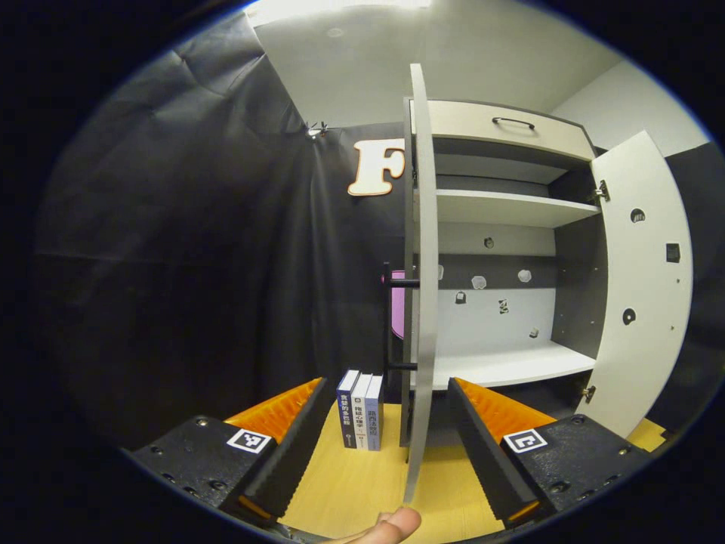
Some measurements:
What depth would a depth sensor at the camera report for the spot at pixel [330, 436], in centimeters? Just the number.
Answer:
34.9
How far is the spot at pixel [578, 235] away from the spot at pixel [372, 307], in centimeters? Just the number.
Answer:
41.7
From this vantage point, how far off is the spot at pixel [372, 307], in centimeters? Just the number.
Answer:
48.9
Please tell me whether the spot at pixel [578, 235] or the spot at pixel [395, 92] is farther from the camera.
Answer:
spot at pixel [395, 92]
Please report the distance between the lens and the spot at pixel [288, 146]. Answer in centimeters. Just the number.
Answer:
44.4
